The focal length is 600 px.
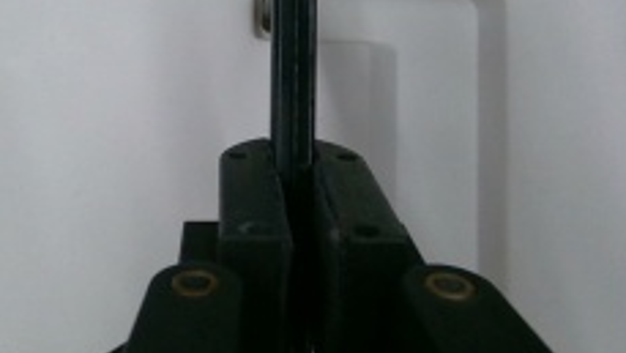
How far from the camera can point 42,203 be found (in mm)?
166

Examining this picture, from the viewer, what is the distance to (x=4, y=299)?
16.4 centimetres

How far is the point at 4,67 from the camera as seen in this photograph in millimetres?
164

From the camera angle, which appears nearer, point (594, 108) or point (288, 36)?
point (288, 36)

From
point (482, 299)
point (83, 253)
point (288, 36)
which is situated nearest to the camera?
point (482, 299)

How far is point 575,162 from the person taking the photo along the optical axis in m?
0.18

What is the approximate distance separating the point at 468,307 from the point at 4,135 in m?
0.14

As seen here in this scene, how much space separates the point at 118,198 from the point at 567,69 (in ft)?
0.45

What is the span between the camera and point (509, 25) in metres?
0.18

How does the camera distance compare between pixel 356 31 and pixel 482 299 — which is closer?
pixel 482 299

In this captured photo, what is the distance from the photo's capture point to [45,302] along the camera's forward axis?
0.544 ft

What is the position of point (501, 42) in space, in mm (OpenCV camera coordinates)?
(55, -40, 182)

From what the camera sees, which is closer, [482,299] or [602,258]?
[482,299]

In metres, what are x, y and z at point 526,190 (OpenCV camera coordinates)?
(0.061, 0.004, 0.182)

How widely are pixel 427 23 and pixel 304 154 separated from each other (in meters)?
0.10

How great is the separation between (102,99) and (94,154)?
16mm

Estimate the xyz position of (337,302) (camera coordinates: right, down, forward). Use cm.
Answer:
(0.3, 1.6, 8.0)

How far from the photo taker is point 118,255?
16.8 cm

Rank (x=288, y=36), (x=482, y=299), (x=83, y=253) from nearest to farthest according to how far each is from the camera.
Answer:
(x=482, y=299) → (x=288, y=36) → (x=83, y=253)

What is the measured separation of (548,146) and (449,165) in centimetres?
2.9

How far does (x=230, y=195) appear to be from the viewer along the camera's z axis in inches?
3.50

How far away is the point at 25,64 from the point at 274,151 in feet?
0.34

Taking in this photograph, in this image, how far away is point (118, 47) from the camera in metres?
0.17
